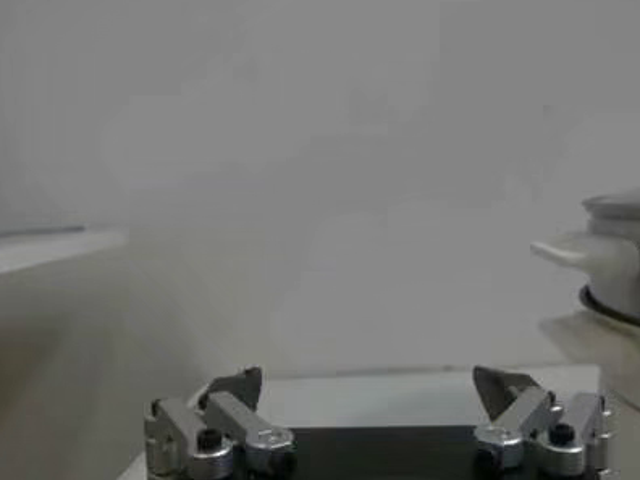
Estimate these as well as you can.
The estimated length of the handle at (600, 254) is 6.9 centimeters.
